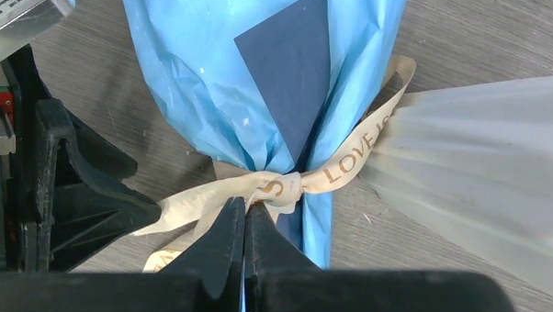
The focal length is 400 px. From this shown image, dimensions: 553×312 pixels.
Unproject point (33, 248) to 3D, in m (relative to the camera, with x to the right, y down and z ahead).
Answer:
(-0.111, 0.042, 0.174)

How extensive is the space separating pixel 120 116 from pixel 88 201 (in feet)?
0.334

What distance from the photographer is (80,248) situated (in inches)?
8.28

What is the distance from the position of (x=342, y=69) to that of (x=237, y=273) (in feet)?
0.483

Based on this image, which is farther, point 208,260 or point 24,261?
point 24,261

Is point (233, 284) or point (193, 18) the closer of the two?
point (233, 284)

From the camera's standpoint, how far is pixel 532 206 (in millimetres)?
131

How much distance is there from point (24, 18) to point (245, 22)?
0.374ft

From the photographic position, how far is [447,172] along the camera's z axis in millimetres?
178

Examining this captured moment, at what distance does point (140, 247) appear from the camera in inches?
11.57

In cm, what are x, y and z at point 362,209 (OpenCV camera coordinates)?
(6.4, 4.1, 30.5)

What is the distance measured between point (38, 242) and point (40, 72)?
0.507 ft

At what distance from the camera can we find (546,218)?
12.5 cm

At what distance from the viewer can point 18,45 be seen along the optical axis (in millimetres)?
126

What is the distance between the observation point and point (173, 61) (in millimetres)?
241

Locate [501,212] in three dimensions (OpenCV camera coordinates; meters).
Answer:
(0.079, 0.020, 0.144)

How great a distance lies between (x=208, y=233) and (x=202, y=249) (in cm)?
1.2

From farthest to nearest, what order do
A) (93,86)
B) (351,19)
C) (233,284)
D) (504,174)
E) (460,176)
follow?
(93,86), (351,19), (460,176), (504,174), (233,284)

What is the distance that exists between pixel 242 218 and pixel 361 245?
210 millimetres

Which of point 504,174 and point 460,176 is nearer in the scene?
point 504,174

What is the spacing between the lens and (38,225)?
16.9 centimetres

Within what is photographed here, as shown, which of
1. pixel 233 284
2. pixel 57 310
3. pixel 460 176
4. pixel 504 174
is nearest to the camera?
pixel 57 310

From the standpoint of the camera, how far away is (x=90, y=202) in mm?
198
